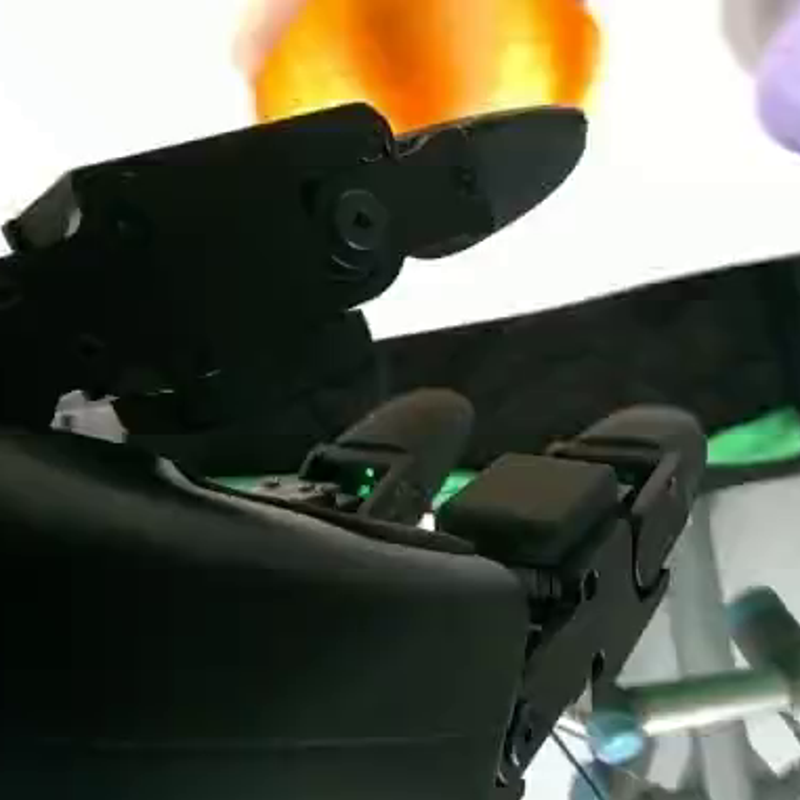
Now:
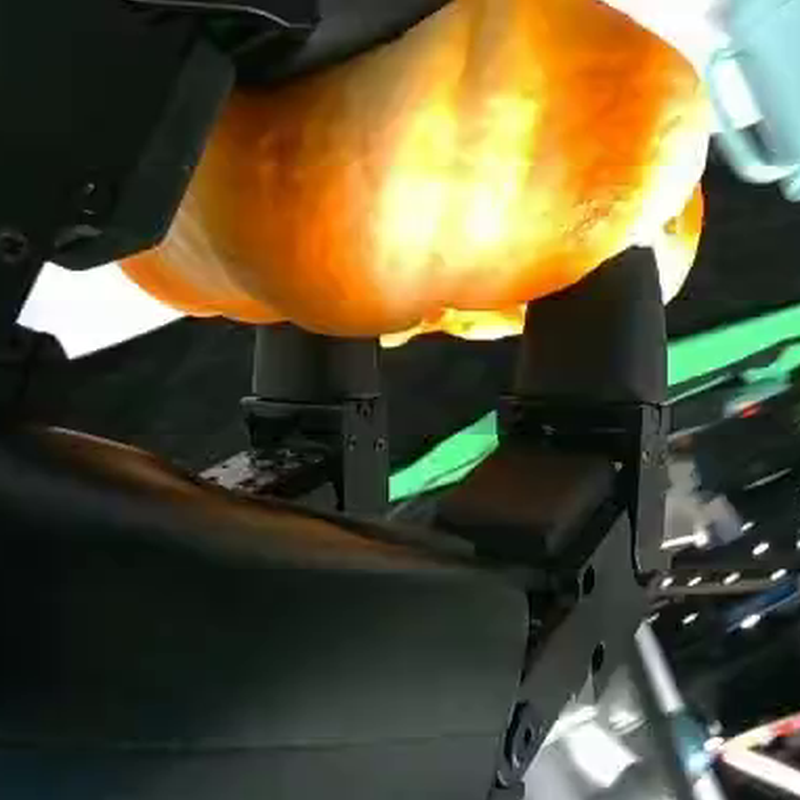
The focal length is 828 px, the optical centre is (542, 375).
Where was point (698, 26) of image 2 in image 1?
out of view
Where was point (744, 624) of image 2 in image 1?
out of view
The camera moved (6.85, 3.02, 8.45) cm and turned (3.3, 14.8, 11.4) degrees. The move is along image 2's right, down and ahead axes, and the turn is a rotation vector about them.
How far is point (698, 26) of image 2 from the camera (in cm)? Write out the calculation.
In image 1: out of view, so can't triangulate
Depth ≈ 39.6 cm
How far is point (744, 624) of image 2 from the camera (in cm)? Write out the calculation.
In image 1: out of view, so can't triangulate
Depth ≈ 431.1 cm
